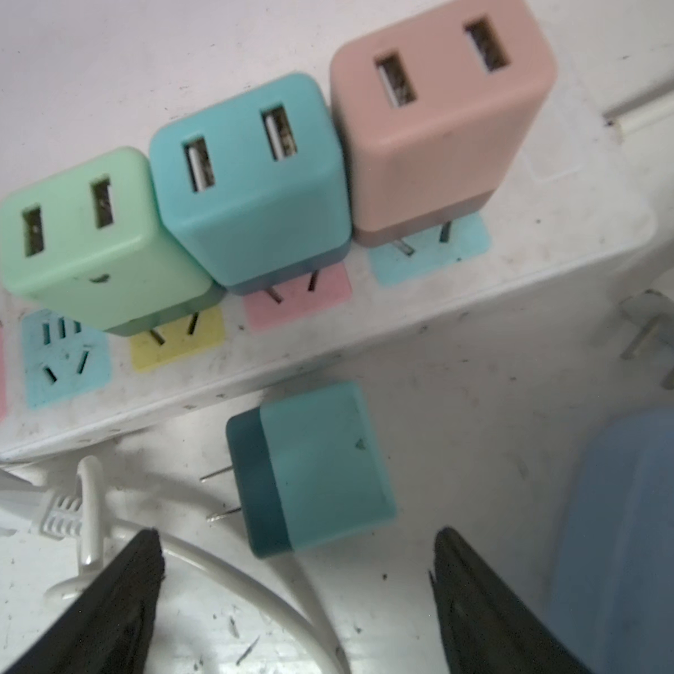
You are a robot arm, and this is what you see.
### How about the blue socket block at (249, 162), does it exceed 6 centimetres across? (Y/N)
N.

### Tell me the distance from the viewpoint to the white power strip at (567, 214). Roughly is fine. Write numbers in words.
Eleven centimetres.

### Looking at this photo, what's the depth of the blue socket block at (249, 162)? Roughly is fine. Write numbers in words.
Eight centimetres.

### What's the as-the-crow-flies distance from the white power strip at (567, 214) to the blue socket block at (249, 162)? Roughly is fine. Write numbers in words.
Nine centimetres.

